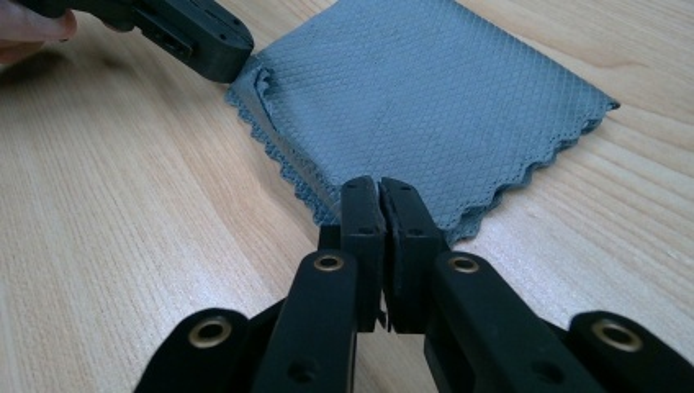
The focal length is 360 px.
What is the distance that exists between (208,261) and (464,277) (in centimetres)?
9.6

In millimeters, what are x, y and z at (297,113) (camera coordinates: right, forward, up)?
(-20, 147, 34)

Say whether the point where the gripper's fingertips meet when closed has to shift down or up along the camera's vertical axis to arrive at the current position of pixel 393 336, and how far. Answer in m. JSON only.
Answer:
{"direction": "down", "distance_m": 0.036}

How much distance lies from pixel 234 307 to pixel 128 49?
0.559 ft

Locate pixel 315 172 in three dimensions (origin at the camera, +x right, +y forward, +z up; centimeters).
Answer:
(-1.1, 12.1, 0.8)

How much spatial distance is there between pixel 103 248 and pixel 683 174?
0.700 ft

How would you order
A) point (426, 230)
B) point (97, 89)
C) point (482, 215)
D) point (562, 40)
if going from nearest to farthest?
1. point (426, 230)
2. point (482, 215)
3. point (562, 40)
4. point (97, 89)

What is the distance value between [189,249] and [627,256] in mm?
149

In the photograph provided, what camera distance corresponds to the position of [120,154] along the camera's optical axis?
16.1cm

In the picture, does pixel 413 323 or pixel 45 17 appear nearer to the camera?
pixel 413 323

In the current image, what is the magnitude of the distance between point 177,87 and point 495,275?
175 millimetres

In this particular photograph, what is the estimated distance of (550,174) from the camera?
128 mm

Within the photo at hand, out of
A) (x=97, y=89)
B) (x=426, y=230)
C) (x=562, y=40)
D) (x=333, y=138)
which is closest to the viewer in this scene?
(x=426, y=230)

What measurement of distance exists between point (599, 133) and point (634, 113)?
0.02m

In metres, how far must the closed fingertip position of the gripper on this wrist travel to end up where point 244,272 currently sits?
0.05

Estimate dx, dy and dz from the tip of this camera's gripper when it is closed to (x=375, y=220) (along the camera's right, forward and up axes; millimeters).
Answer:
(-2, -32, 1)

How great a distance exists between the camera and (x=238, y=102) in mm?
164

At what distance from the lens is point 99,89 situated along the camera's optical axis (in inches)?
7.36

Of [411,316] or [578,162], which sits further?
[578,162]

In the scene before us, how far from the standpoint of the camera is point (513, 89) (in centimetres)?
13.3

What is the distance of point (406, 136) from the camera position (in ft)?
0.42

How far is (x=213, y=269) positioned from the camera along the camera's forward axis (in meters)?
0.13

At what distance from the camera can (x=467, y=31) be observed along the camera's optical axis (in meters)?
0.16

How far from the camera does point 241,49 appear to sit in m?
0.14

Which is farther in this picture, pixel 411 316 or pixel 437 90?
pixel 437 90

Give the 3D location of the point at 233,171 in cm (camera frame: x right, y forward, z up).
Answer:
(-4.7, 14.8, 1.0)

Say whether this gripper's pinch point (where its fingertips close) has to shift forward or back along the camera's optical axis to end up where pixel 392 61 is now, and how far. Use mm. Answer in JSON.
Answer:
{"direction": "forward", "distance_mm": 47}
